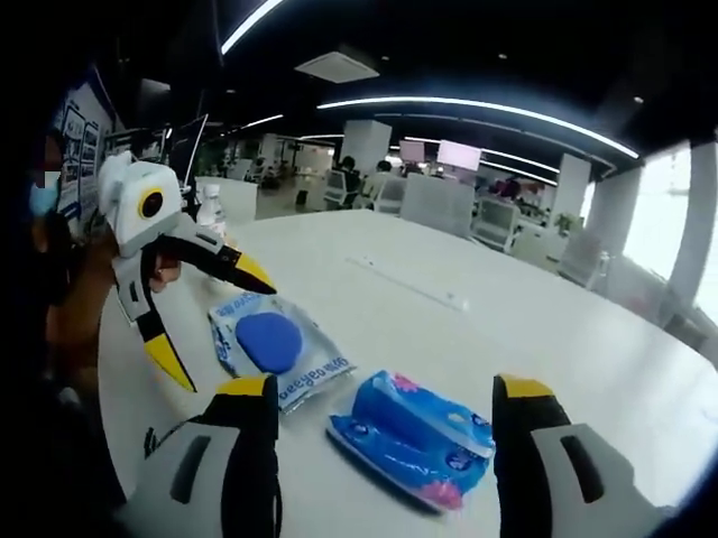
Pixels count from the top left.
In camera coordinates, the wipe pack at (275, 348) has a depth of twenty-five centimetres.
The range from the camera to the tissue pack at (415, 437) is fifteen centimetres.
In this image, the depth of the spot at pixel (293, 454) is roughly sixteen centimetres.
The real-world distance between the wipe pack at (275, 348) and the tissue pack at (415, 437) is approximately nineteen centimetres.
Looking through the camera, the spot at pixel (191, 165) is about fifty-two centimetres away.
